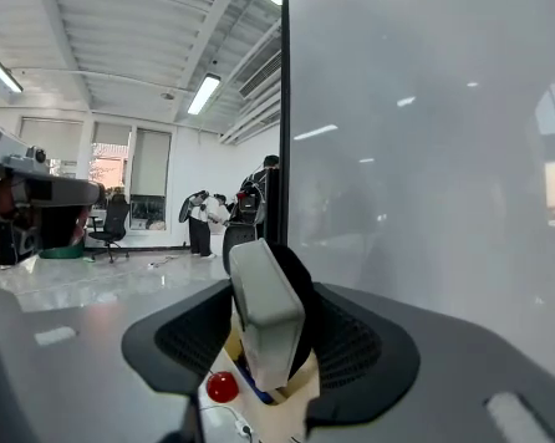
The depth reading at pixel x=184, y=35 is 131.4 cm.
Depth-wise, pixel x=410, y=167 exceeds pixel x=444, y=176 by 2.1 cm.
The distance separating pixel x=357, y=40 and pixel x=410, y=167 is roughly 15.7 cm.
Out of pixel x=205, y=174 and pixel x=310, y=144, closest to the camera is pixel x=310, y=144.
